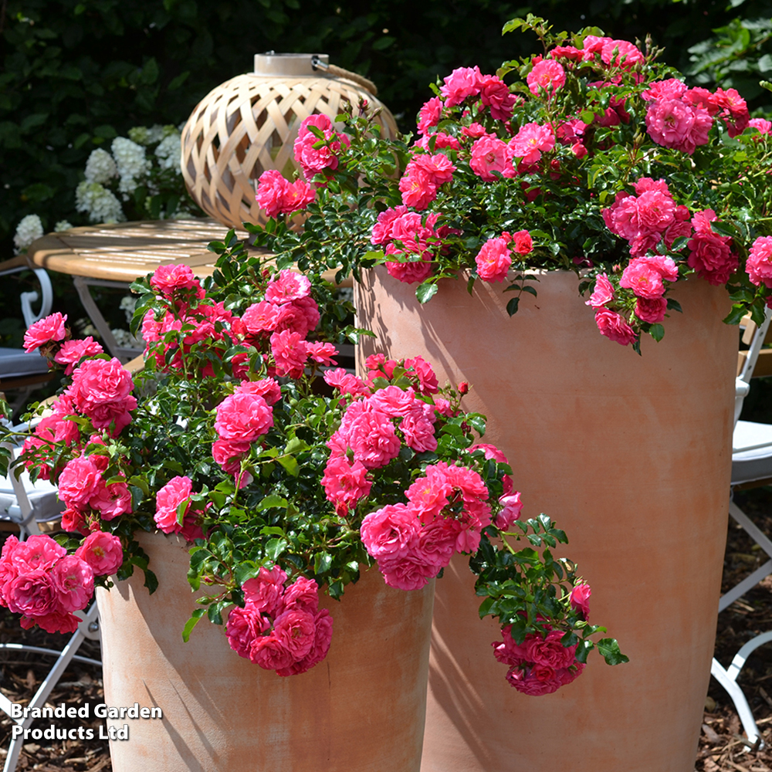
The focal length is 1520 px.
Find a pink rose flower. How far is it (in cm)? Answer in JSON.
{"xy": [103, 393], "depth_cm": 158.9}
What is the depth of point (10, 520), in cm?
198.5
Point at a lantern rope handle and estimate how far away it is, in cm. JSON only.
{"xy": [344, 74], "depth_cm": 228.9}
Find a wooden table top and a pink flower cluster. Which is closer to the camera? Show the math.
Wooden table top: pixel (130, 248), depth ≈ 232.8 cm
Pink flower cluster: pixel (379, 425), depth ≈ 153.9 cm
Depths: 153.9 < 232.8
Answer: pink flower cluster
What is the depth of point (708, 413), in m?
1.817
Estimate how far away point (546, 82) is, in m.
1.818
